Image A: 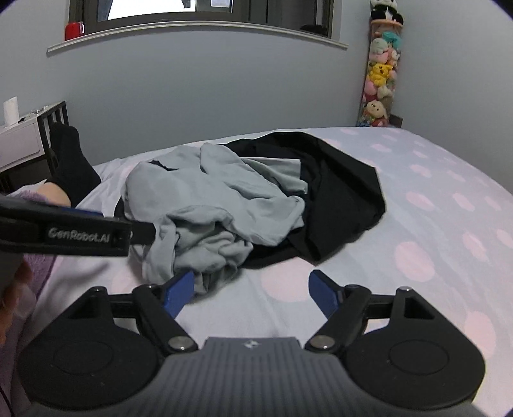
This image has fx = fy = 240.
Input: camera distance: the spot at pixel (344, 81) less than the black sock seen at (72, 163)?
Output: no
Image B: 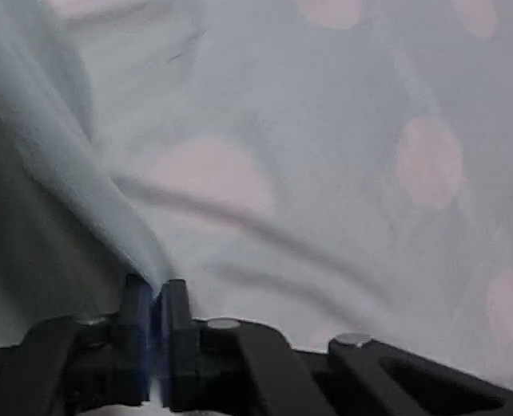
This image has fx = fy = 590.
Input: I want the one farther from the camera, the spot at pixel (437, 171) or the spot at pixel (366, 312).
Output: the spot at pixel (437, 171)
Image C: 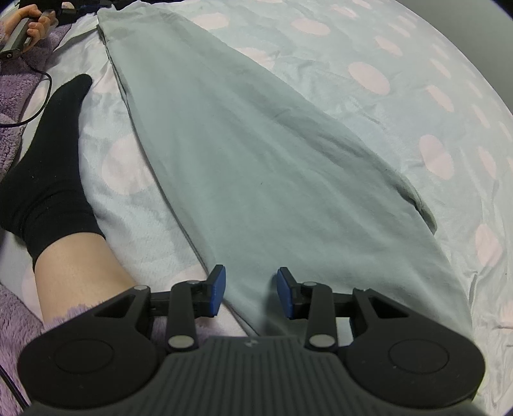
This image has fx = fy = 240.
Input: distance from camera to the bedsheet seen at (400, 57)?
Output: 32.5 centimetres
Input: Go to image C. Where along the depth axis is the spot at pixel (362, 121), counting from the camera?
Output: 24.1 centimetres
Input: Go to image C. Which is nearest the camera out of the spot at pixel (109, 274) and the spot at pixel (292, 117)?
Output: the spot at pixel (109, 274)
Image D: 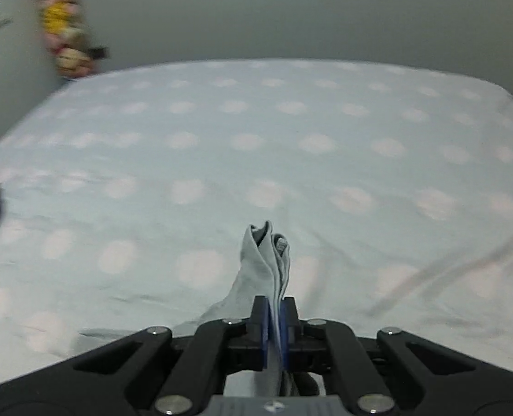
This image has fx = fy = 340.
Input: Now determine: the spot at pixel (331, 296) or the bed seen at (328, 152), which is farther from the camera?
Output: the bed seen at (328, 152)
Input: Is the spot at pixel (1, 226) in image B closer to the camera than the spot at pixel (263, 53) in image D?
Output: yes
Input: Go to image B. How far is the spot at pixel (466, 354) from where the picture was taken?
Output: 42.5 centimetres
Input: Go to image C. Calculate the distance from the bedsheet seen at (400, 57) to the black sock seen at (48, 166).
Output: 57.5 centimetres
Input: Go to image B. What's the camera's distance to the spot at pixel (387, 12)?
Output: 42.2 centimetres
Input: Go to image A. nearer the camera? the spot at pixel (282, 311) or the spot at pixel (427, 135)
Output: the spot at pixel (282, 311)
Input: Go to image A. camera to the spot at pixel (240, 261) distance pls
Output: 23.8 centimetres
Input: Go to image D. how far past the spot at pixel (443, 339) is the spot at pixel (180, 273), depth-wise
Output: 13.3 centimetres
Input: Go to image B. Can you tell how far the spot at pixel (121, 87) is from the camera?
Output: 29.7 centimetres
